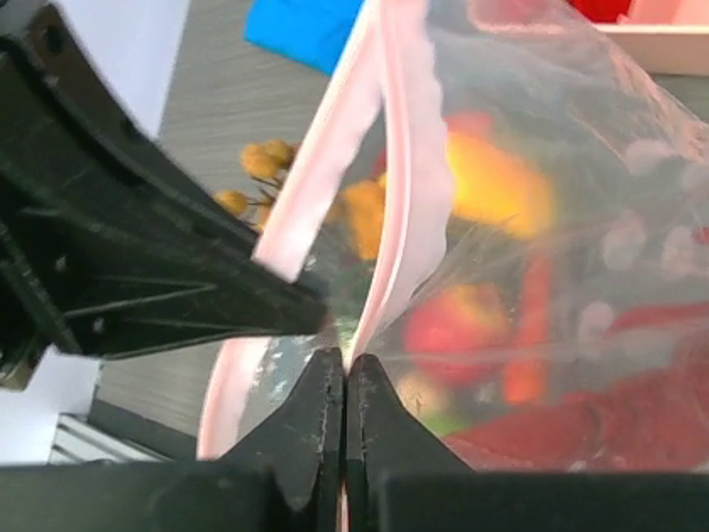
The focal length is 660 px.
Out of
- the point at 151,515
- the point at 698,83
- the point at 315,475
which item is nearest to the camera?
the point at 151,515

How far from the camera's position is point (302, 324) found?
0.21 m

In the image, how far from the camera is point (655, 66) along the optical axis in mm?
461

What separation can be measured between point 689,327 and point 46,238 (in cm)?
25.3

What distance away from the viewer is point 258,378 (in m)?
0.22

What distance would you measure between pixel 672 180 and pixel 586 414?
103 mm

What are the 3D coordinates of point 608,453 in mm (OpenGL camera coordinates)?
(100, -74, -258)

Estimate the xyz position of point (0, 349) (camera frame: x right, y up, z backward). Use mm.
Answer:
(-105, -25, -196)

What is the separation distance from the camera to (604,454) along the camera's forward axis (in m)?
0.26

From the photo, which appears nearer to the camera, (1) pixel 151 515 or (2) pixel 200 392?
(1) pixel 151 515

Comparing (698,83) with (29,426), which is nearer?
(698,83)

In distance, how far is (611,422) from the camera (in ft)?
0.85

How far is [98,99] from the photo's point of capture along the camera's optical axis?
0.613 ft

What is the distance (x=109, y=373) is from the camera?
0.87 metres

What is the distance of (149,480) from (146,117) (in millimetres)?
1020

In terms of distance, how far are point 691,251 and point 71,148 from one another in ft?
0.79

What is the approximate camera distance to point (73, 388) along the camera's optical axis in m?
0.93
